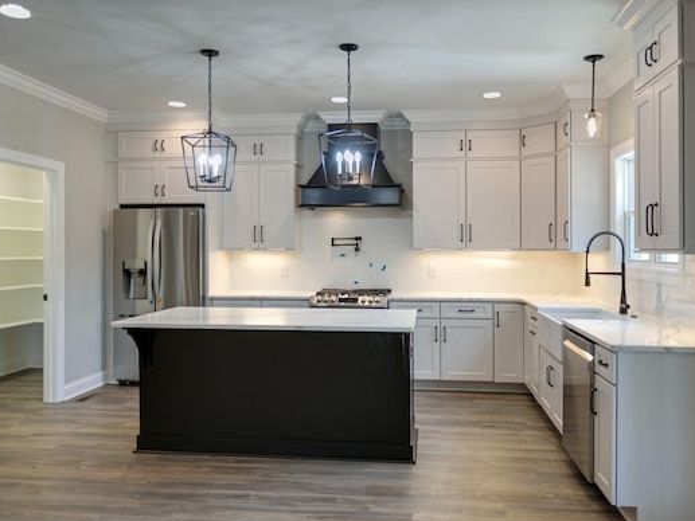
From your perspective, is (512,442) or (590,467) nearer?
(590,467)

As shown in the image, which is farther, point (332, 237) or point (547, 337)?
point (332, 237)

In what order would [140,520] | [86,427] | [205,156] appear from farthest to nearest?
1. [86,427]
2. [205,156]
3. [140,520]

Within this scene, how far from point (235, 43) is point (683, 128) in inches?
102

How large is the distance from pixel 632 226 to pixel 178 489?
361cm

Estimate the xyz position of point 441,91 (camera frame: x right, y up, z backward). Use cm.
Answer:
(78, 139, -448)

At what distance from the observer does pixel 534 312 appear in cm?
449

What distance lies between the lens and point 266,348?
11.5ft

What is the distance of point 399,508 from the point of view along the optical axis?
9.19 feet

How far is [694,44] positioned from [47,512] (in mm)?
3863

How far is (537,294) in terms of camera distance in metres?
5.25

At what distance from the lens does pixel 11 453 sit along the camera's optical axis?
363cm

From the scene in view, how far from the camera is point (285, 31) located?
328 centimetres

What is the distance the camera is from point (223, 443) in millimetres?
3554

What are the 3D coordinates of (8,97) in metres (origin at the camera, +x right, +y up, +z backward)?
(-2.55, 1.23, -4.21)

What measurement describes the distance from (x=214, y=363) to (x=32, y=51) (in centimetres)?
240

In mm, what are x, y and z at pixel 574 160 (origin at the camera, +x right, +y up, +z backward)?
(1880, 829, -4466)

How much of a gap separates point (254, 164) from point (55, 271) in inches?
78.6

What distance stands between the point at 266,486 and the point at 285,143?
3.34m

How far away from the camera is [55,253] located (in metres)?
4.73

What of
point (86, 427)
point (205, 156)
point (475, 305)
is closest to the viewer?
point (205, 156)

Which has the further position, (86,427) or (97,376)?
(97,376)

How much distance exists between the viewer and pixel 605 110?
14.4ft
